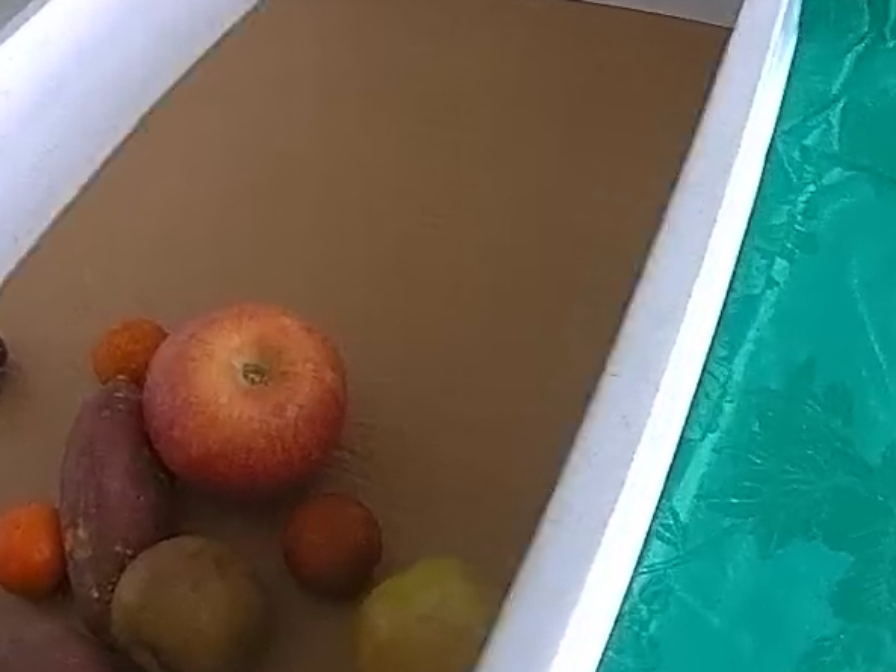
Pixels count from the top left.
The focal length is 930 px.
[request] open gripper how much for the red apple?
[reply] My estimate is 2.5 inches.
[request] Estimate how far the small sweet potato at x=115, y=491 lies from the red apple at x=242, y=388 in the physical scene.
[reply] I'd say 2.2 inches.
